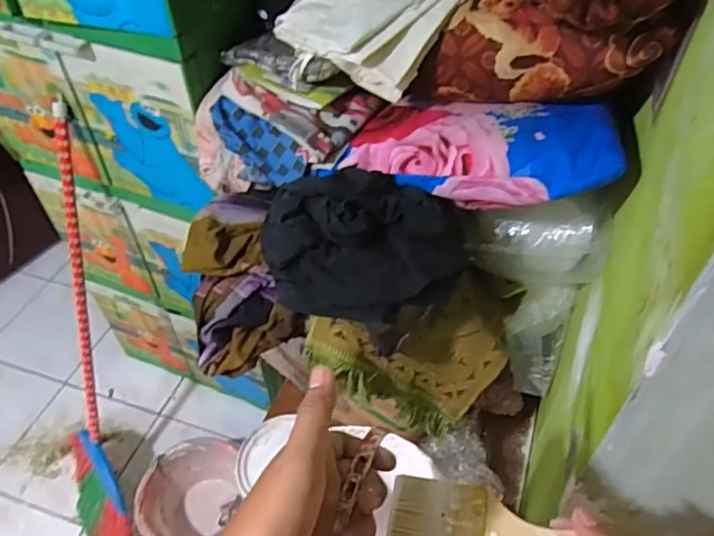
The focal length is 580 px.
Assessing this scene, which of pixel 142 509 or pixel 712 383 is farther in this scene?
pixel 142 509

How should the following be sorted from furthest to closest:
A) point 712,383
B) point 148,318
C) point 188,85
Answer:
point 148,318 → point 188,85 → point 712,383

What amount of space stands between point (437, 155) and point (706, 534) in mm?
508

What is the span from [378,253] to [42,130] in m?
0.775

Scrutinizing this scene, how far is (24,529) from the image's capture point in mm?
1463

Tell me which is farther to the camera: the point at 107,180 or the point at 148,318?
the point at 148,318

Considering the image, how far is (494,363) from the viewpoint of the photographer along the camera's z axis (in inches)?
36.94

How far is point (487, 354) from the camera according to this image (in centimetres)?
92.8

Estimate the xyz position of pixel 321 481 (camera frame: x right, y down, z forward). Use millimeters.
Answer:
(-20, 120, 337)

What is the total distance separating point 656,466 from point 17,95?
117.7 centimetres

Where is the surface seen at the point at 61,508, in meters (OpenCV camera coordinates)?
(-0.730, 0.595, 1.512)

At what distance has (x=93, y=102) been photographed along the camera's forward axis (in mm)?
1022

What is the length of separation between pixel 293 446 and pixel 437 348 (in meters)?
0.574

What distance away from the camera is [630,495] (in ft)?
1.890

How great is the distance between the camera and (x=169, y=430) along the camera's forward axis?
1612 millimetres

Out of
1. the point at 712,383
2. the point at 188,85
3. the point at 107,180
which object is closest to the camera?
the point at 712,383

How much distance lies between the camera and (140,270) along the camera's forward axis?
53.70 inches

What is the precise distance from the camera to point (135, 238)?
1257 mm

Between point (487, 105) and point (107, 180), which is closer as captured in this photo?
point (487, 105)

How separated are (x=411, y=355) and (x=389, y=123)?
1.112 feet

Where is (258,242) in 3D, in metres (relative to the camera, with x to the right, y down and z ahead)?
(-0.141, -0.038, 0.849)

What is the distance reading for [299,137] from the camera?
0.776 m

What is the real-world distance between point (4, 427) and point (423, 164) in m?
1.482
